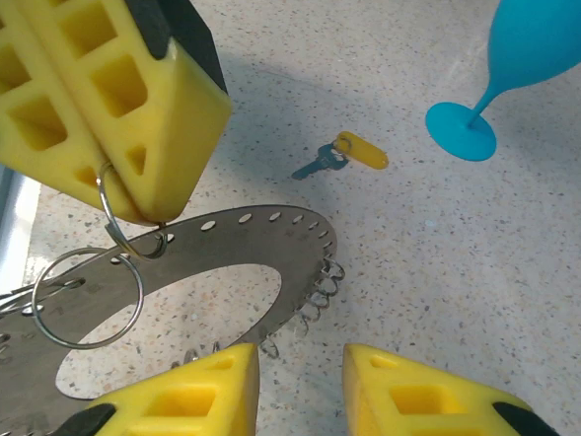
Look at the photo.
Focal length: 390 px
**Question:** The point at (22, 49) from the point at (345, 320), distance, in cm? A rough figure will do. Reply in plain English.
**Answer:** Measured point to point, the point at (22, 49) and the point at (345, 320) are 22 cm apart.

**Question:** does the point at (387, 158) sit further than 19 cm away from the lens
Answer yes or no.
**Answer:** yes

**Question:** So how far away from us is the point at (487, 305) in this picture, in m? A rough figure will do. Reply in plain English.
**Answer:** The distance between the lens and the point at (487, 305) is 0.28 m.

